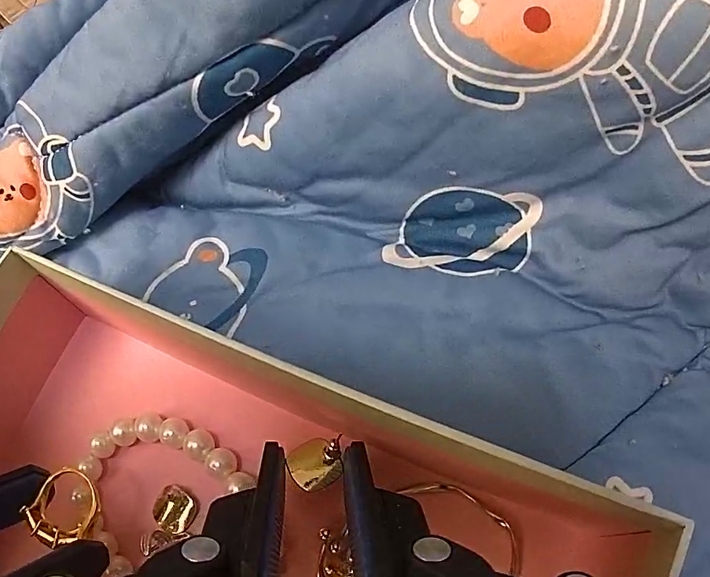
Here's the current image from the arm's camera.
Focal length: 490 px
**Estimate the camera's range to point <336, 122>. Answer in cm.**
I'd say 14.9 cm.

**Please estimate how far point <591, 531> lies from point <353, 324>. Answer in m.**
My estimate is 0.096 m.

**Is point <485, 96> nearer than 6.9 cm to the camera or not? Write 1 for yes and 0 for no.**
0

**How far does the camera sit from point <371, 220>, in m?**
Its depth is about 0.172 m.

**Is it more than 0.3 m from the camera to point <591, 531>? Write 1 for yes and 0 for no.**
0

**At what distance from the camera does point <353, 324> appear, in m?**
Maybe 0.153 m.

